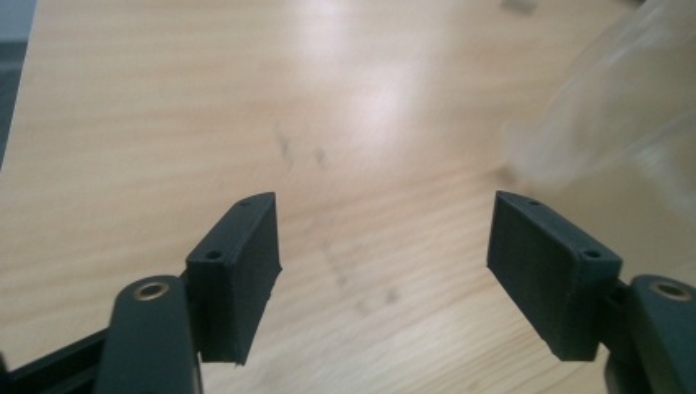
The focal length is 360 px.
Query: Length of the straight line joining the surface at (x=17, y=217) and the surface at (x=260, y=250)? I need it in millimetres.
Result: Approximately 168 mm
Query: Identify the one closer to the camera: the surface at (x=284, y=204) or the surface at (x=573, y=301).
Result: The surface at (x=573, y=301)
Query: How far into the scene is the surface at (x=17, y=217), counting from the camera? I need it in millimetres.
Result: Approximately 175 mm
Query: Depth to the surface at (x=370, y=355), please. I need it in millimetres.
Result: Approximately 155 mm
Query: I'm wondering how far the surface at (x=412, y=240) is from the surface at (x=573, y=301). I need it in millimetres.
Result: Approximately 130 mm
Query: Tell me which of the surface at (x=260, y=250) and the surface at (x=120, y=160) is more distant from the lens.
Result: The surface at (x=120, y=160)
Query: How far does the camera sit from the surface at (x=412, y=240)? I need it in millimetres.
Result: Approximately 200 mm
